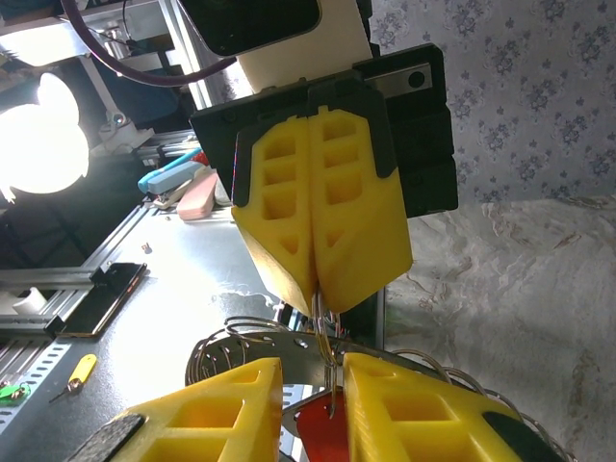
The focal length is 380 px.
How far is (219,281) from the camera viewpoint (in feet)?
2.032

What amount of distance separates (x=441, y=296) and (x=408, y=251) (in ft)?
1.415

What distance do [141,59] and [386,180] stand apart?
2.710ft

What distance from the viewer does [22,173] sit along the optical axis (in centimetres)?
56.9

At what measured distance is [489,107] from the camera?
2.020 ft

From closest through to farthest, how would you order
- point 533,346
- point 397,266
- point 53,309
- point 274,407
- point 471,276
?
point 274,407 → point 397,266 → point 533,346 → point 471,276 → point 53,309

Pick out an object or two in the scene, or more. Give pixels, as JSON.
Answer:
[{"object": "keyring", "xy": [284, 348]}, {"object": "key", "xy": [333, 437]}]

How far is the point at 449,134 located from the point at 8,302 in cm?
80.2

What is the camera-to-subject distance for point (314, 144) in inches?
4.60

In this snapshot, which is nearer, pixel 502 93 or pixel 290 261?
pixel 290 261

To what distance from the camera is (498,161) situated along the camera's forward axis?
0.667 metres

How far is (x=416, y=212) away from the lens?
0.542 feet

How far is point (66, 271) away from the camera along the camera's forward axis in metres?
0.696

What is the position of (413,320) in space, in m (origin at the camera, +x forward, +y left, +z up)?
(0.483, -0.134, -0.115)

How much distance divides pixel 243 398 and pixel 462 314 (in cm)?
46.2

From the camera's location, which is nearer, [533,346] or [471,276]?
[533,346]

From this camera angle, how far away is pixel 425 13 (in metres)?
0.554

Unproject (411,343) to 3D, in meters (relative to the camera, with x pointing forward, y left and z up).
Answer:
(0.457, -0.124, -0.136)
